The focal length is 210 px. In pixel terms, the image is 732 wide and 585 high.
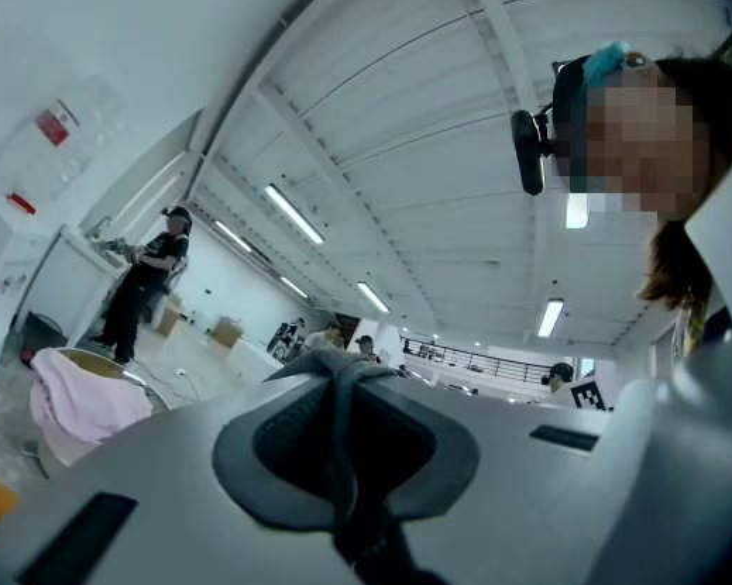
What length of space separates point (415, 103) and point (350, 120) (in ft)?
2.093

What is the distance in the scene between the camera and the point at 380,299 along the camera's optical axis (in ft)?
14.176

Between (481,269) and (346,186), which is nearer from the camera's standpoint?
(346,186)

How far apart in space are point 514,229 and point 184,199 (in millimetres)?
6470

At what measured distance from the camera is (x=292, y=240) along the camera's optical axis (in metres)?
3.902

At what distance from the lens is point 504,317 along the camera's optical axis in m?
3.626

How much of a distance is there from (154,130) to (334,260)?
3695 millimetres

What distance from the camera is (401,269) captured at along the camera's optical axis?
345.8cm

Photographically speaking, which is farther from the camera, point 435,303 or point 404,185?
point 435,303

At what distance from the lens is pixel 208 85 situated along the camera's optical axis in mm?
887

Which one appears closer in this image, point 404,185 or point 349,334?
point 404,185

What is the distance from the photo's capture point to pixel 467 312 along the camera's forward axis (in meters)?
3.990

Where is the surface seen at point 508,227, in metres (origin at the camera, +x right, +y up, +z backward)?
(1.546, 0.651, -2.049)

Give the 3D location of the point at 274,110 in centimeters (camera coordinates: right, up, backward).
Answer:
(-83.9, 174.8, -148.9)

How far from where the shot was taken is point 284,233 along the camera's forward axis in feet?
12.284

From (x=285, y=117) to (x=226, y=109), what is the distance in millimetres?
951

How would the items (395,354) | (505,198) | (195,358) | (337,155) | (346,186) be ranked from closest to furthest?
(505,198) → (337,155) → (346,186) → (195,358) → (395,354)

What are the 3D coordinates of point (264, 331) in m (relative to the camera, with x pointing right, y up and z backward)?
(-2.673, -1.108, -5.288)

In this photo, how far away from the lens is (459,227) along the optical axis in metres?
2.346

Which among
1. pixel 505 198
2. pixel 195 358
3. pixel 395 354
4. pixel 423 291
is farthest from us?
pixel 395 354

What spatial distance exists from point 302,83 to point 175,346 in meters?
3.932

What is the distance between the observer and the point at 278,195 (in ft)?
8.089

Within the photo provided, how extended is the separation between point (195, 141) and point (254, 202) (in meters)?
1.432
